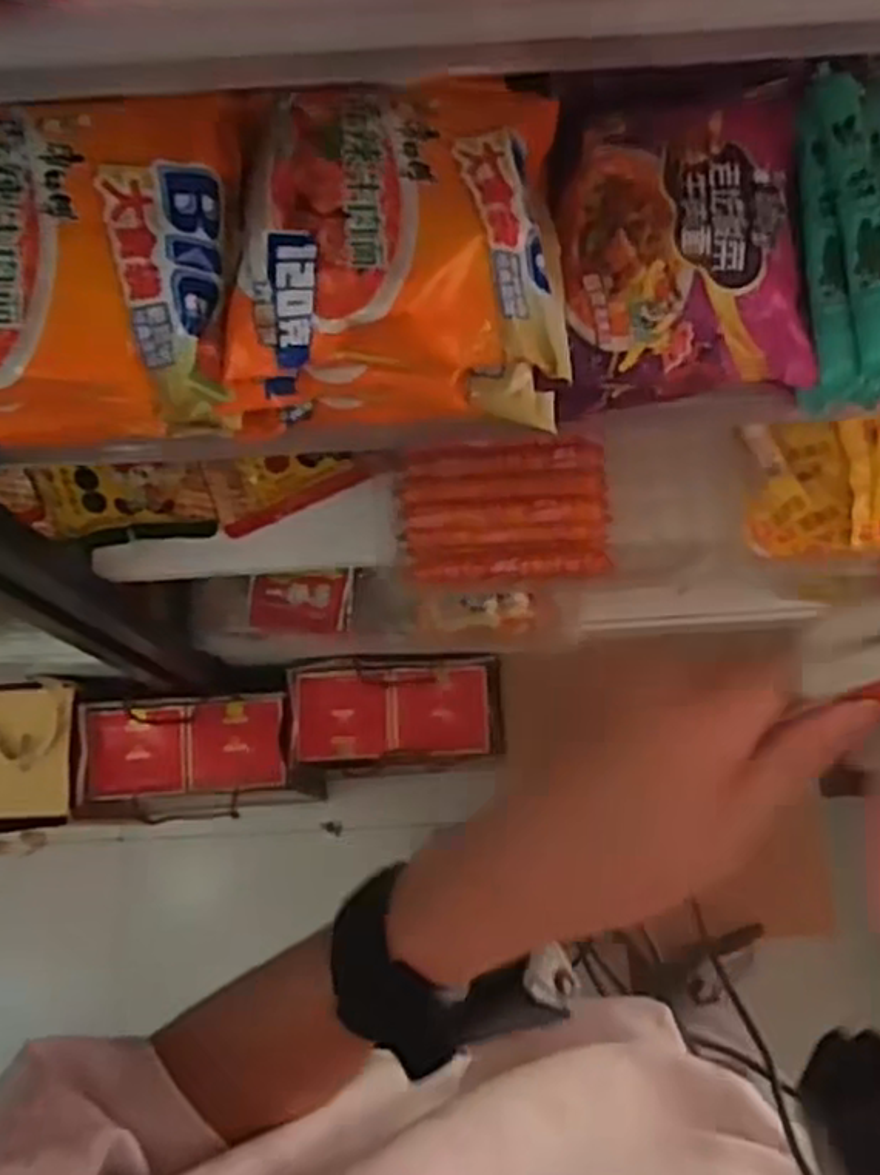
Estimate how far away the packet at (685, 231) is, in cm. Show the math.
Opposite edges: (683, 102), (683, 398)
True span ≈ 16.2 cm
Span in the image = 398 - 102 = 296 px
Focal length ≈ 1030 px
Distance = focal length * true span / span in the image = 1030 * 16.2 / 296 = 56.4 cm
